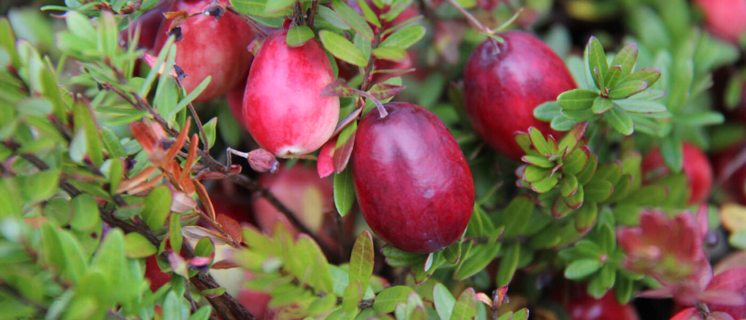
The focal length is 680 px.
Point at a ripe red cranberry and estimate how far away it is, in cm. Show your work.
Pixel: (411, 178)
Opposite edges: (384, 105), (438, 248)
Apparent size = √((438 - 384)² + (248 - 105)²) = 153 px
True size ≈ 1.8 cm
Depth = focal length × true size / apparent size = 680 × 1.8 / 153 = 8.0 cm
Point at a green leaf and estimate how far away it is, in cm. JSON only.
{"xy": [89, 132], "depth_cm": 6.9}
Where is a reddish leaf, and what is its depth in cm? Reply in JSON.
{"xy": [202, 233], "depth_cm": 8.0}
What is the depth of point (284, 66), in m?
0.08
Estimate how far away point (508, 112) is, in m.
0.10
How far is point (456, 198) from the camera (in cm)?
8.2
